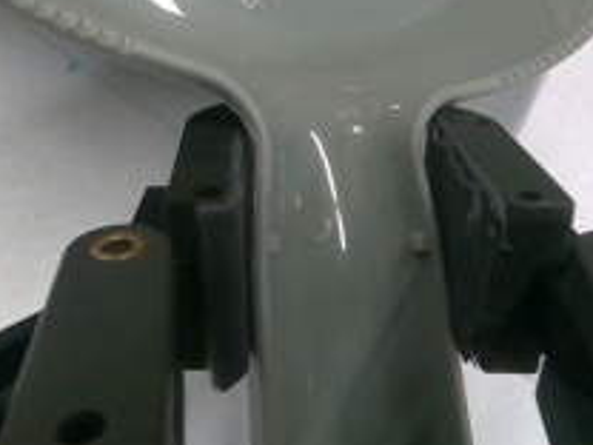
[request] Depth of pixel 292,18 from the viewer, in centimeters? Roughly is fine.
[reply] 13 centimeters
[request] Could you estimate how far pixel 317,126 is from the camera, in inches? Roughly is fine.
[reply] 4 inches
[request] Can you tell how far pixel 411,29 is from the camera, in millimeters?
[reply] 133 millimeters
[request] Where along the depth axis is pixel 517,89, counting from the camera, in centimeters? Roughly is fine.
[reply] 16 centimeters
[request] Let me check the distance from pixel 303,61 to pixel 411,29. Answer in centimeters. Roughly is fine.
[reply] 3 centimeters
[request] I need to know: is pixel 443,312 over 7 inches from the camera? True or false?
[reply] False
